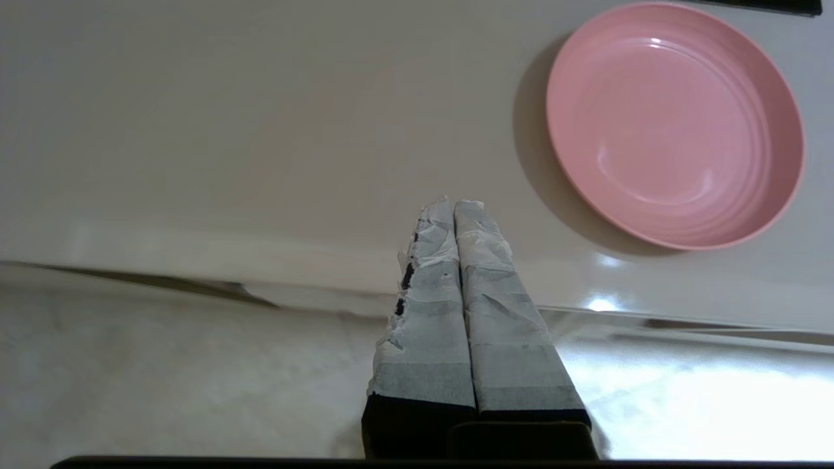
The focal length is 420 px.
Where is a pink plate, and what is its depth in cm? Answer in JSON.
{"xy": [675, 124], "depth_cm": 33.7}
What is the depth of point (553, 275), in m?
0.302
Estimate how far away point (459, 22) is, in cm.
33.5
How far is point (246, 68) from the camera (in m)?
0.311
